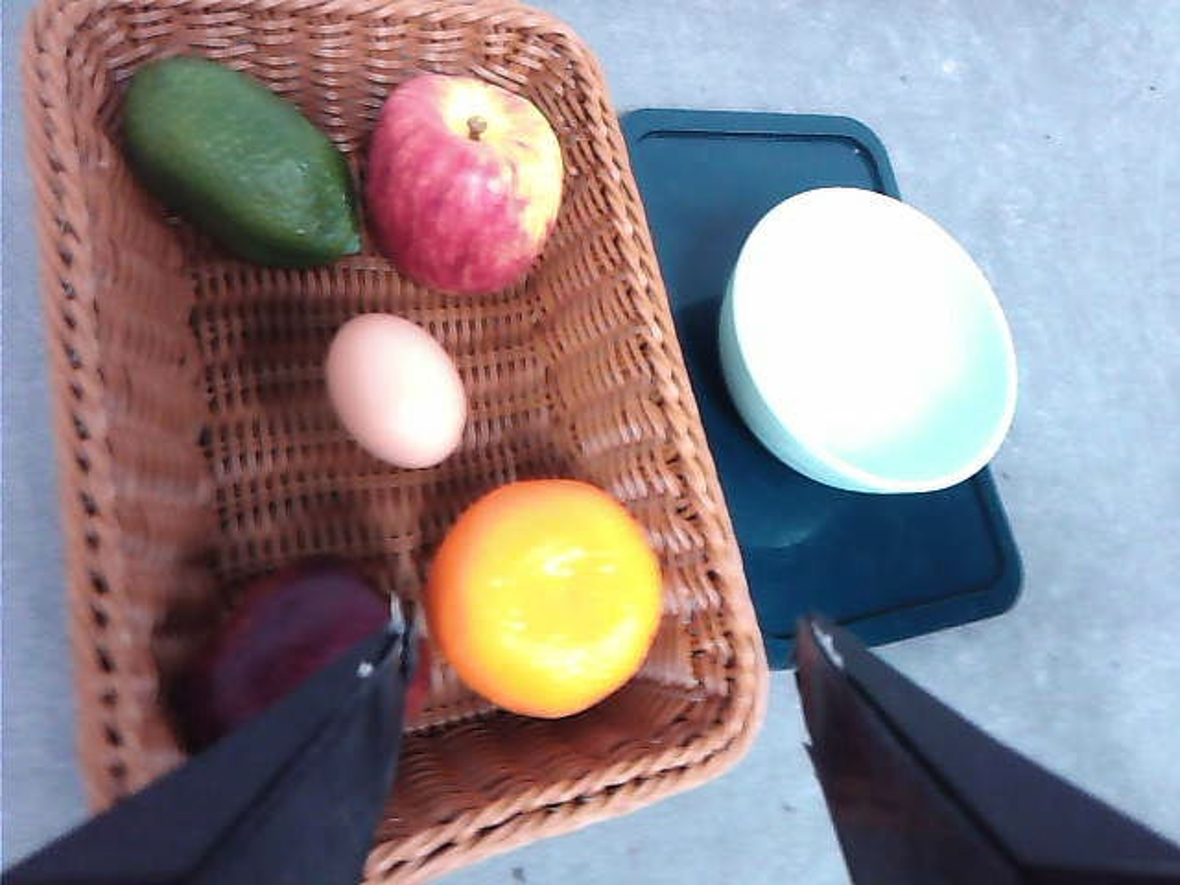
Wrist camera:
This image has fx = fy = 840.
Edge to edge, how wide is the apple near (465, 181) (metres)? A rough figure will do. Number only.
0.07
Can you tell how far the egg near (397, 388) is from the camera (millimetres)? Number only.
282
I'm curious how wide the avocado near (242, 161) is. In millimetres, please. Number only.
52
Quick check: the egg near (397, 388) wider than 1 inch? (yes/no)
Yes
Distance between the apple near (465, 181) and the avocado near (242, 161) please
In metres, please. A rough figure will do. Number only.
0.07
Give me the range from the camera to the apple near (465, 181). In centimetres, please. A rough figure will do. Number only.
28
